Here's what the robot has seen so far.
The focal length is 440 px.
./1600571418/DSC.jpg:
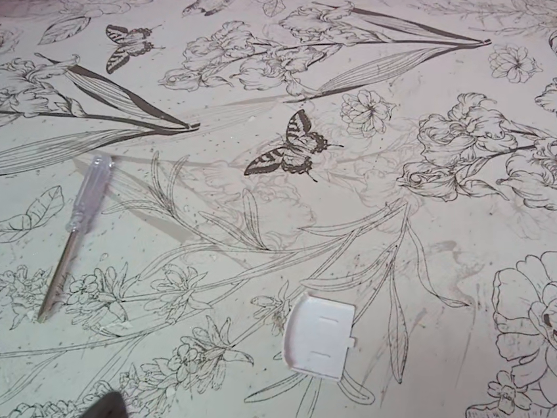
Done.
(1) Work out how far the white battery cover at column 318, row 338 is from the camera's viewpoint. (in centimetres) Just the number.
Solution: 30.4
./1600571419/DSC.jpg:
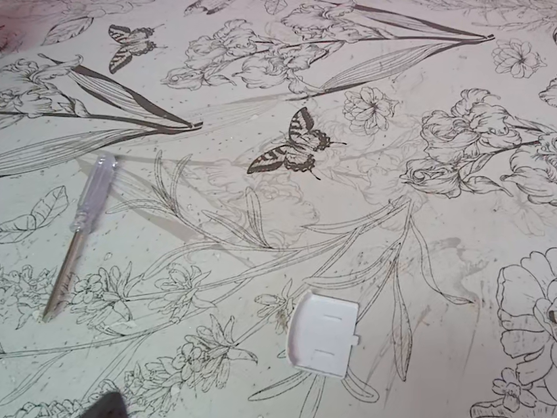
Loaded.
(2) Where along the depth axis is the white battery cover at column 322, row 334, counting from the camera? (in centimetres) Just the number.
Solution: 30.4
